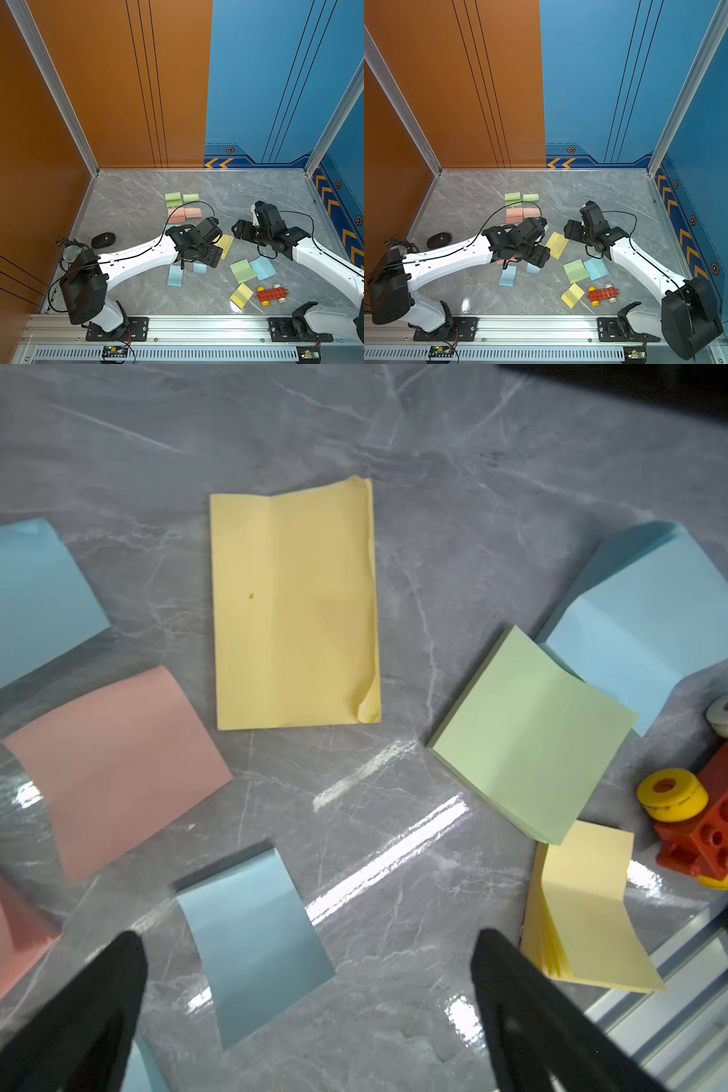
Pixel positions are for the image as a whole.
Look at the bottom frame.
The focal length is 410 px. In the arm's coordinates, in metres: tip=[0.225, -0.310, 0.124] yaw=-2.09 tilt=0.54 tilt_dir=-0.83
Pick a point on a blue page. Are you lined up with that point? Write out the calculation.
Blue page: at (252, 945)
Where the gripper would land: (272, 839)
Offset right in the image ≈ -0.010 m
Offset up in the image ≈ -0.041 m
Image right, in the arm's axes = (cos(yaw), sin(yaw)) = (cos(-2.09), sin(-2.09)) = (-0.496, -0.868)
Image up, in the arm's axes = (-sin(yaw), cos(yaw)) = (0.868, -0.496)
Move = offset right * image right + offset up * image up = -0.010 * (-0.496, -0.868) + (-0.041) * (0.868, -0.496) = (-0.031, 0.029) m
Target = tip + move = (0.225, -0.310) + (-0.031, 0.029) = (0.194, -0.281) m
Distance to move = sqrt((-0.031)^2 + 0.029^2) = 0.042 m
Lined up (within 0.02 m)? 0.042 >= 0.02, so no
